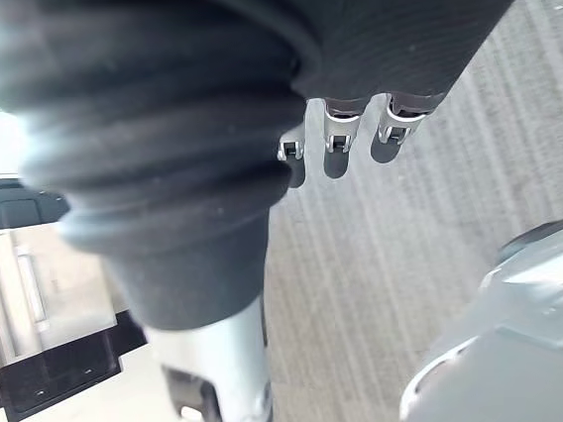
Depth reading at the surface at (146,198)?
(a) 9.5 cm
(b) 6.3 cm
b
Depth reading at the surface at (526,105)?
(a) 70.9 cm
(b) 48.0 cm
b
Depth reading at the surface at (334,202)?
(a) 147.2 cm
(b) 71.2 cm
b
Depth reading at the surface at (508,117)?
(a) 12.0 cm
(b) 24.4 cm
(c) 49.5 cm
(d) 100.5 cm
c
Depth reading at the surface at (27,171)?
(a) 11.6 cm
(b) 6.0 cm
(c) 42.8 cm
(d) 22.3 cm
b
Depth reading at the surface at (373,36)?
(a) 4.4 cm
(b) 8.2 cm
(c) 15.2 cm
b
